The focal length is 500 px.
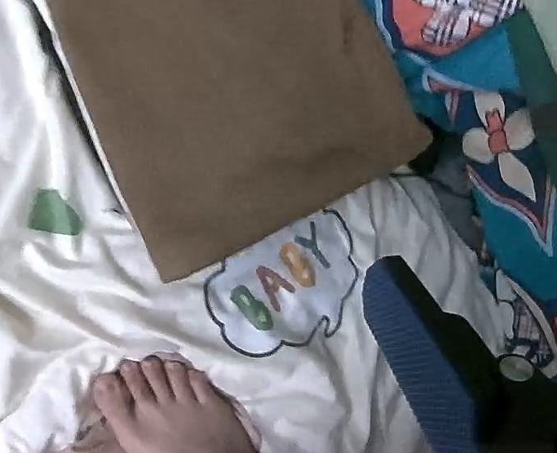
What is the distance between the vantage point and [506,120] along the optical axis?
0.438 metres

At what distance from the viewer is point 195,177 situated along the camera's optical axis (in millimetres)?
360

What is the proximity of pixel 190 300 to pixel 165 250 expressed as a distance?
0.307 ft

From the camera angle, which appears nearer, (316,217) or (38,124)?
(38,124)

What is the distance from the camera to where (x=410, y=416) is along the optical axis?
1.757ft

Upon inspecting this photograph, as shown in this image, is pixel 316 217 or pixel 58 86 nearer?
pixel 58 86

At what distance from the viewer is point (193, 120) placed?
1.174 feet

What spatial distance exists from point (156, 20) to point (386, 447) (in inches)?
19.25

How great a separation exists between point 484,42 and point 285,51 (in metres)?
0.181

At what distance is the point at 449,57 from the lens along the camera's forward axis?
43.2cm

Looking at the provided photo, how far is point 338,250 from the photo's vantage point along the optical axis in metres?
0.527

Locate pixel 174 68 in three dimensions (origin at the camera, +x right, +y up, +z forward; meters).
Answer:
(-0.076, 0.116, 0.351)

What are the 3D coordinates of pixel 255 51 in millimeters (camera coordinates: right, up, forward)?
(-16, 138, 380)

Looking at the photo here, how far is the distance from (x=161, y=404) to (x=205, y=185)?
7.92 inches

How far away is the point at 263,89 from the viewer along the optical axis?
381 millimetres

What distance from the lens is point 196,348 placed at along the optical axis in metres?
0.432

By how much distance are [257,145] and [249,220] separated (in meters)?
0.058

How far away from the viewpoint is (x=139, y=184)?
34.8 centimetres

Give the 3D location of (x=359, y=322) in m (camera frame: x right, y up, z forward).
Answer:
(0.087, -0.103, 0.520)

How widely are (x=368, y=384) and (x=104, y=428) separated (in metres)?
0.265
